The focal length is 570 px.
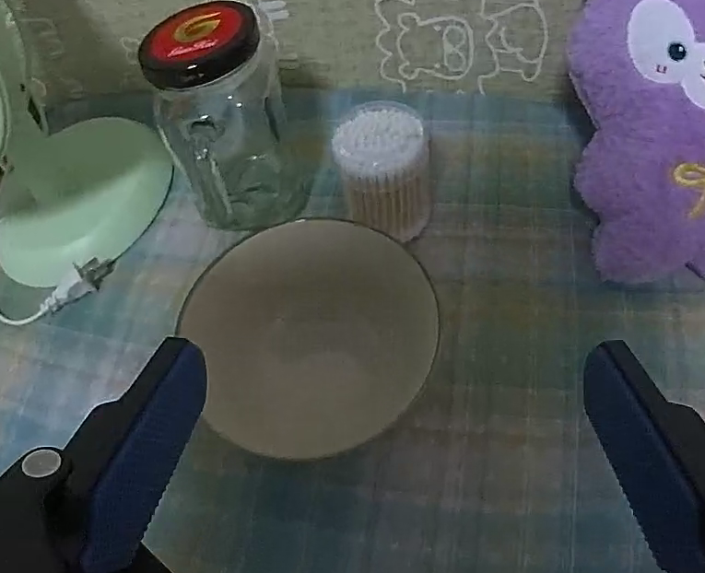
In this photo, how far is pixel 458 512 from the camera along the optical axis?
266mm

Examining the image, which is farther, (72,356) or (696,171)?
(72,356)

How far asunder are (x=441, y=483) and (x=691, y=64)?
25.4 centimetres

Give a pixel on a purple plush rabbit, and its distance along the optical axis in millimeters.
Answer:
[685,116], 249 millimeters

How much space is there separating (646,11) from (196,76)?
9.58 inches

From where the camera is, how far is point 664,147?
0.260m

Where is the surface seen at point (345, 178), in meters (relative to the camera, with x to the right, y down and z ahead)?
(-0.004, -0.061, 0.319)

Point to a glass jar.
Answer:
[223, 136]

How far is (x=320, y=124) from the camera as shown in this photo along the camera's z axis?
42.1 centimetres

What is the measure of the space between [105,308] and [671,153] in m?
0.364

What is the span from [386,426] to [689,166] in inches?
8.01

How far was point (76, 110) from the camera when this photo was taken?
1.619 feet

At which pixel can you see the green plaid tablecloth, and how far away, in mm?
(490, 531), 258 mm

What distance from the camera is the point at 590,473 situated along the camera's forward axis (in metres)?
0.263

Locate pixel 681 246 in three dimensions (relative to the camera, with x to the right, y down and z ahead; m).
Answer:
(0.183, -0.017, 0.279)

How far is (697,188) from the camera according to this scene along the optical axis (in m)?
0.260

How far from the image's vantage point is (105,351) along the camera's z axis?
0.348 m

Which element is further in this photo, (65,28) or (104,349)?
(65,28)

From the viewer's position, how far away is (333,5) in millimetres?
369

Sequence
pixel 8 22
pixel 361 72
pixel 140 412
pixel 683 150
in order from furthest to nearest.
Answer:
1. pixel 361 72
2. pixel 683 150
3. pixel 8 22
4. pixel 140 412
